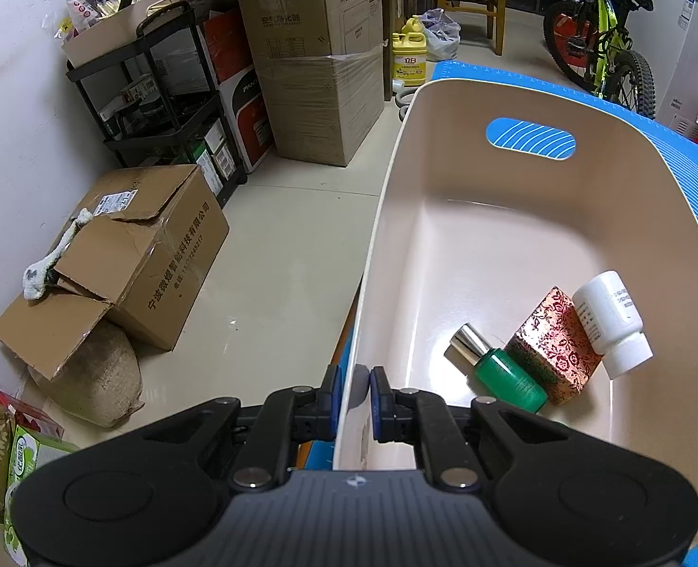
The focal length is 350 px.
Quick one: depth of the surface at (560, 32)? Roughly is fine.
48 in

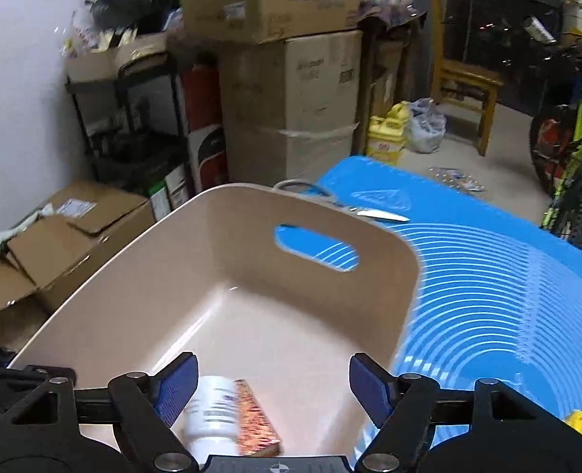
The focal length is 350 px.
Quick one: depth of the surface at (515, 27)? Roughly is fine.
82 in

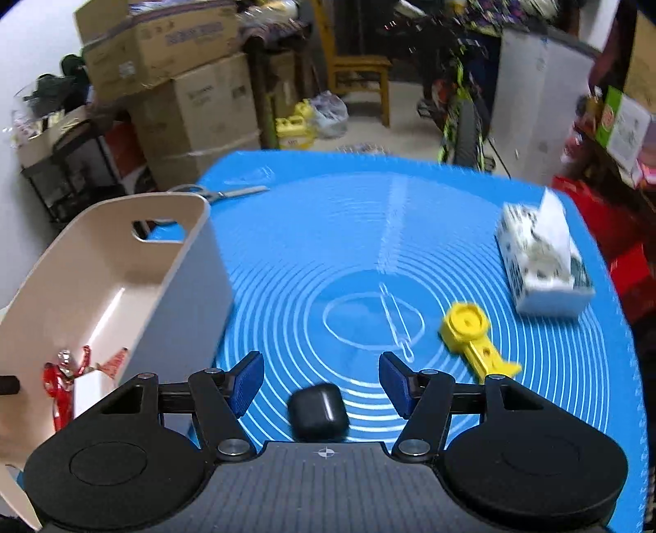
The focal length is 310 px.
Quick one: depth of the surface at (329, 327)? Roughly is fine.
12 in

